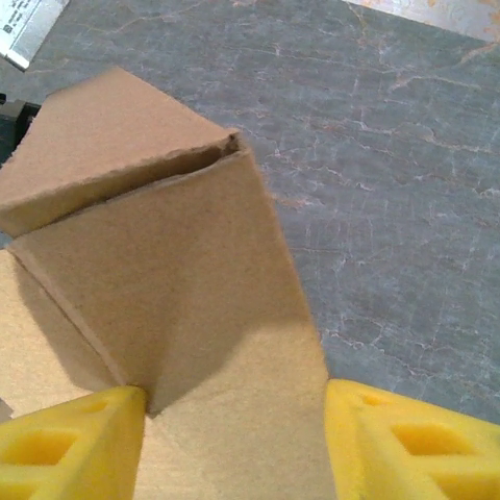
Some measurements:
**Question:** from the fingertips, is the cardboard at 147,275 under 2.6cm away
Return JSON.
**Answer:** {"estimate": false}

